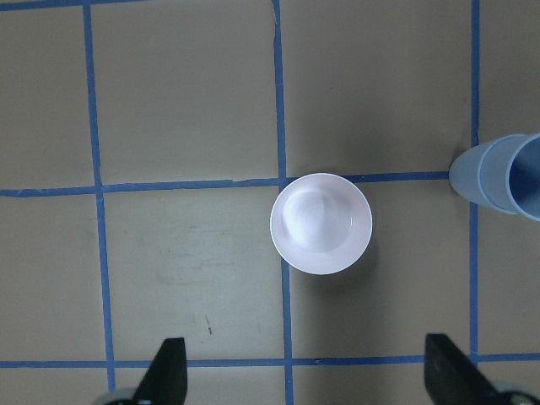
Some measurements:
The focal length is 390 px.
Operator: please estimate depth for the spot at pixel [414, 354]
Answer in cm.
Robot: 50.8 cm
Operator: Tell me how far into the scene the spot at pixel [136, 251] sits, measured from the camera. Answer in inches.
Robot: 20.2 in
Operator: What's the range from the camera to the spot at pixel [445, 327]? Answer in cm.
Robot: 50.4 cm
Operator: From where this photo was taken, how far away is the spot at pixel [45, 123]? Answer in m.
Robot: 0.506 m
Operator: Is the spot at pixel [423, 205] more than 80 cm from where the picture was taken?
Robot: no
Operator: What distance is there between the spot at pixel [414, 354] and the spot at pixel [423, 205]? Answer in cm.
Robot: 19.5 cm
